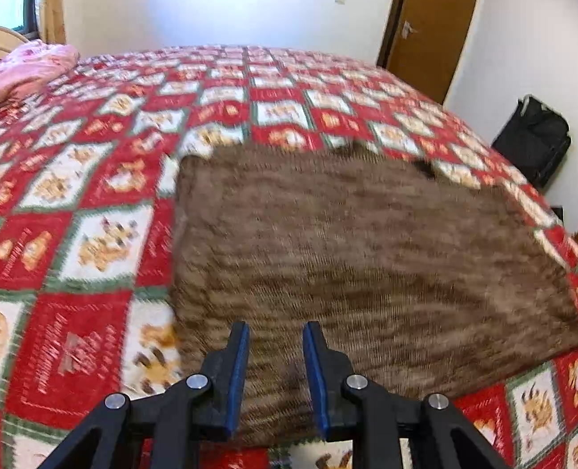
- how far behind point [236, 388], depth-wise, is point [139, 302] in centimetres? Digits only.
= 7.8
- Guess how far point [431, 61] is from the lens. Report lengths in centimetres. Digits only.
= 185.7
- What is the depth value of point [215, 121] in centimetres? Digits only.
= 33.9
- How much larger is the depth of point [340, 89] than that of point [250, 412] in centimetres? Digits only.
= 45.4
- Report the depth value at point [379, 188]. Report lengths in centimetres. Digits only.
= 26.9
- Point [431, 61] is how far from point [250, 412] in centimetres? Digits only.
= 275.6
